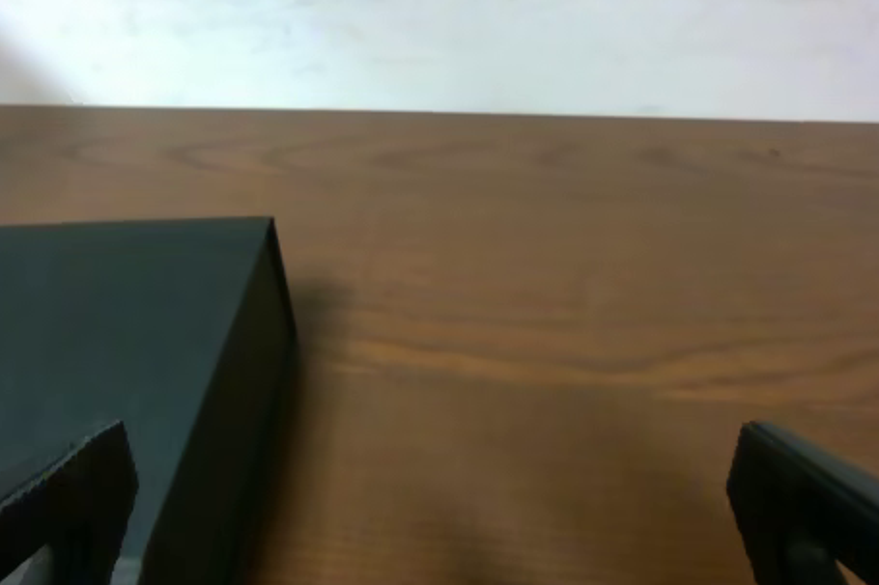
Please report the distance between the lens and the container at column 28, row 363. Roughly is fine.
Answer:
roughly 236 mm
To get my fingers lined up with the container at column 28, row 363, which way and how far do I move sideways? Roughly is fine.
Answer:
152 mm to the left
